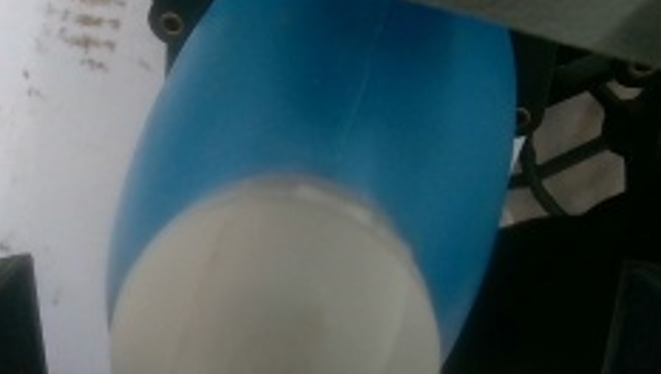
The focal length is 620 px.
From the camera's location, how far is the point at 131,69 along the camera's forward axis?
325 millimetres

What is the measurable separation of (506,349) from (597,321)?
0.072 m

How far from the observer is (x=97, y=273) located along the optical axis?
1.123 ft

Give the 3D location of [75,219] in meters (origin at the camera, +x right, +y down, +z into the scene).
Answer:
(-0.145, 0.018, 0.336)

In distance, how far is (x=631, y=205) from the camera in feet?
1.821

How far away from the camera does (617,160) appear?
98.1 cm

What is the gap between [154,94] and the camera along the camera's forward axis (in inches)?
12.93

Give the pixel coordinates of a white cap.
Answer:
[276,366]

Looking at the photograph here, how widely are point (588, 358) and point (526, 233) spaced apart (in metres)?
0.123

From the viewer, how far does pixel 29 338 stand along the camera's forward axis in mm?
106

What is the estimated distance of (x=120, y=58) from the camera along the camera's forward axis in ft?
1.061

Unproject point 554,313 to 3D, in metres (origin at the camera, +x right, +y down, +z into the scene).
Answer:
(0.179, 0.103, 0.513)

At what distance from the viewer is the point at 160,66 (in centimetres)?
32.6
